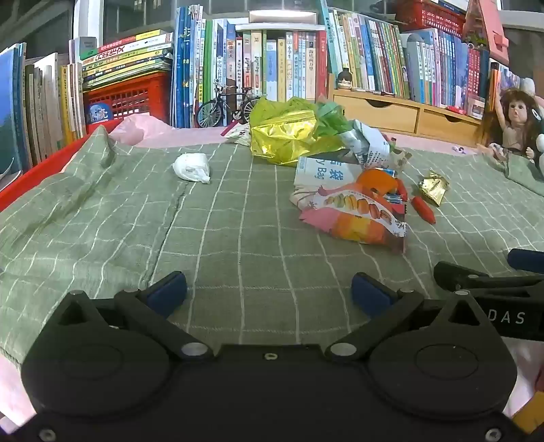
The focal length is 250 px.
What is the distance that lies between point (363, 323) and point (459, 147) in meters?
0.622

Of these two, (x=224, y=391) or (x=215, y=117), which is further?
(x=215, y=117)

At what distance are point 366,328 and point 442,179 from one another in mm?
269

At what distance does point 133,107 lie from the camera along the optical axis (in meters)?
0.478

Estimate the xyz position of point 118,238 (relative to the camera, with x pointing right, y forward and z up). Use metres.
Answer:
(-0.123, 0.183, -0.019)

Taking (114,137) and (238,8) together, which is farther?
(238,8)

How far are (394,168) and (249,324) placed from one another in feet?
0.923

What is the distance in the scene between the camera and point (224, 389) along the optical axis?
0.140ft

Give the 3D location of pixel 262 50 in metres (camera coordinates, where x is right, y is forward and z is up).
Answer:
(-0.016, 0.490, 0.370)

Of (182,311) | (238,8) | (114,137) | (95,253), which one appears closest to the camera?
(182,311)

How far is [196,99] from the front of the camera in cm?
50.9

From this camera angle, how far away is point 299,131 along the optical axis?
30.7 centimetres

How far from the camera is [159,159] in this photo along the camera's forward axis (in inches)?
13.30

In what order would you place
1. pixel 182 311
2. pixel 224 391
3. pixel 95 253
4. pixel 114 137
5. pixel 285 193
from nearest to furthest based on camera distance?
pixel 224 391
pixel 182 311
pixel 95 253
pixel 285 193
pixel 114 137

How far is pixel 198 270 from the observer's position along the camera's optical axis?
0.163 m

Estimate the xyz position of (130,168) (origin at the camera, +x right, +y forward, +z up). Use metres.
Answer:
(-0.186, 0.302, 0.062)

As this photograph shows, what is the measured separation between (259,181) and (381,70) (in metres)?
0.519

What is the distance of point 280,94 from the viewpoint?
55.7 centimetres

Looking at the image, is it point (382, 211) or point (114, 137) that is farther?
point (114, 137)

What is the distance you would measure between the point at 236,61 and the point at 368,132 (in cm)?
40.0

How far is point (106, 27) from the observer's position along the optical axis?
55.6 cm

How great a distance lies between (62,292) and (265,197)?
19.7 centimetres

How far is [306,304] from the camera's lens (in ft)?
0.463
